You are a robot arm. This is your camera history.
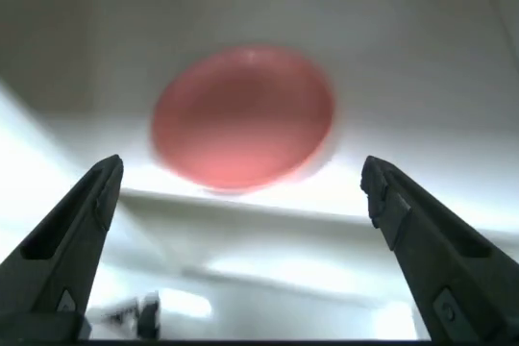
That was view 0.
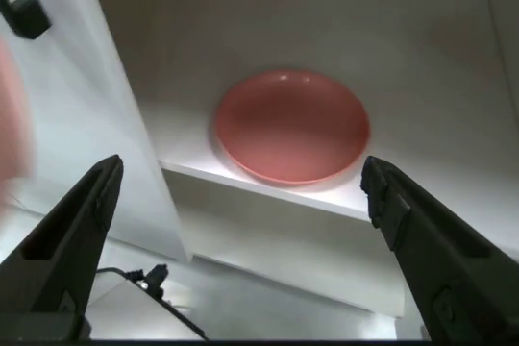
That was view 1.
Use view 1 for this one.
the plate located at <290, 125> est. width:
16.0 cm
